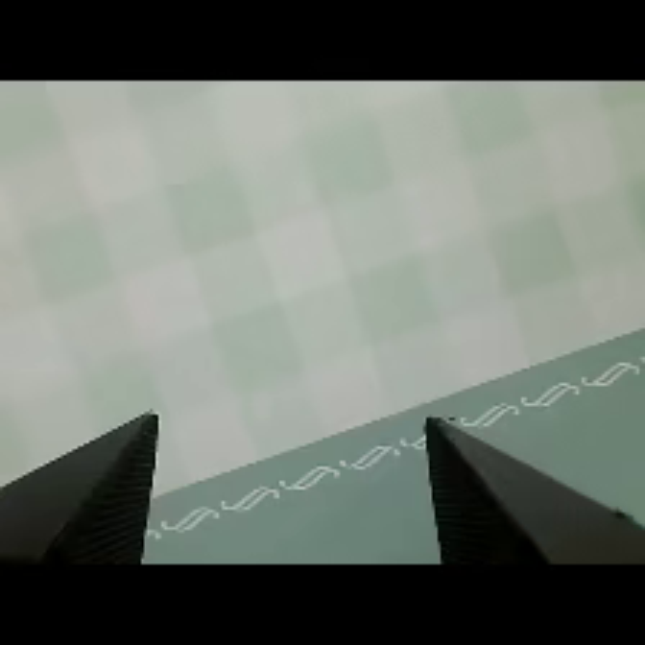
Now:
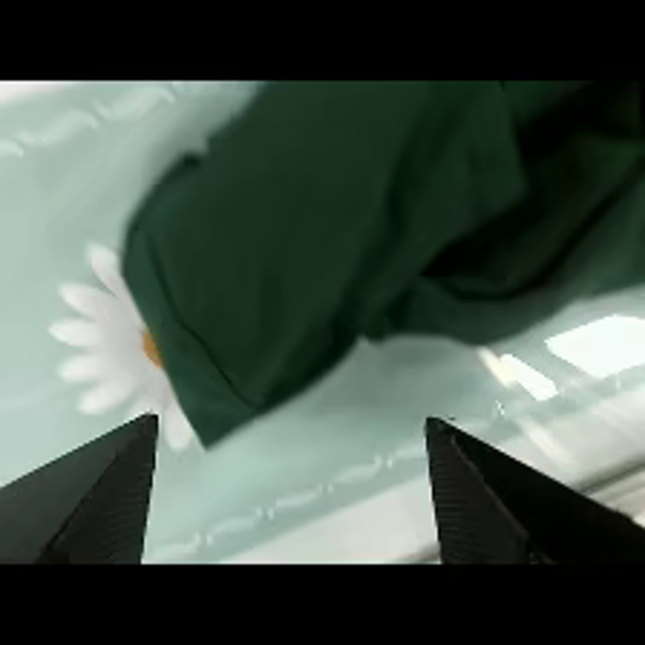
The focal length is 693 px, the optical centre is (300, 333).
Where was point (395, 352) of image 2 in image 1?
out of view
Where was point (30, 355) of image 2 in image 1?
out of view
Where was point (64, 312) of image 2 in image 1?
out of view
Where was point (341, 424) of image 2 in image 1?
out of view
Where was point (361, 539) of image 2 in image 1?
out of view
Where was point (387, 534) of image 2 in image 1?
out of view
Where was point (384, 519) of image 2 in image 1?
out of view
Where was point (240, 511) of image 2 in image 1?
out of view
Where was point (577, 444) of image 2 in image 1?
out of view
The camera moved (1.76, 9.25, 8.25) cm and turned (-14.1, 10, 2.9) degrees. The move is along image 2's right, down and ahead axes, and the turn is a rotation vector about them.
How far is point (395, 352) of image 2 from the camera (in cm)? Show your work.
Match in image 1: out of view, so can't triangulate
Estimated depth ≈ 36.1 cm
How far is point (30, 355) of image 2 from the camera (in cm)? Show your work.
Match in image 1: out of view, so can't triangulate
Estimated depth ≈ 32.3 cm
